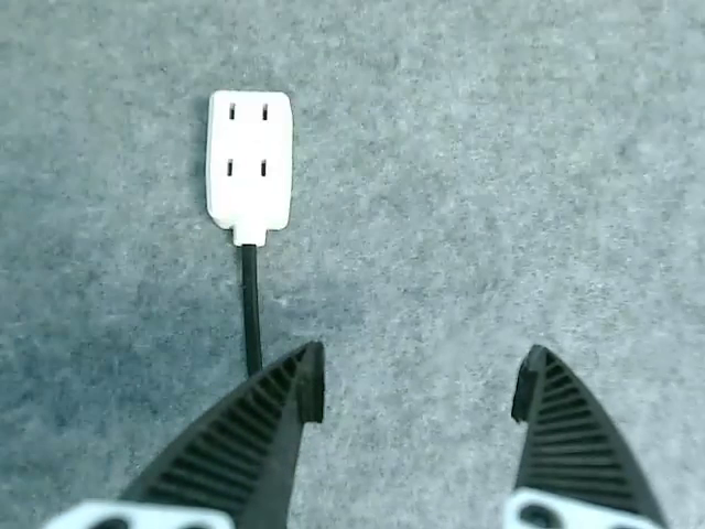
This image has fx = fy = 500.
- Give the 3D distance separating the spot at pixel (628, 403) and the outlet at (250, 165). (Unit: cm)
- Around 16.3 centimetres, point to point.
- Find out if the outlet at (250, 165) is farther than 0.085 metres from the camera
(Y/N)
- Y
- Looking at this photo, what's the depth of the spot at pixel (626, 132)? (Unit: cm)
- Maybe 20.8 centimetres.
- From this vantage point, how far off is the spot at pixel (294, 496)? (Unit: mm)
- Roughly 171 millimetres.
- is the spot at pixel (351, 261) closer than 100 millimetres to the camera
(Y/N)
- N
